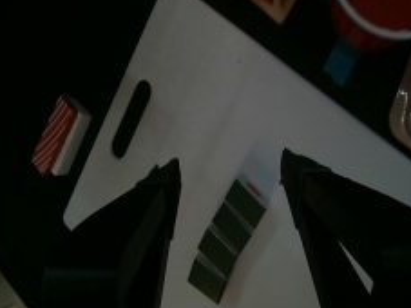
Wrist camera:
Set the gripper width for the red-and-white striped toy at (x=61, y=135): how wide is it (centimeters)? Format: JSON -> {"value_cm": 4.7}
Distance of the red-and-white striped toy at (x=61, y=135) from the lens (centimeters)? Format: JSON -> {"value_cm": 36.0}
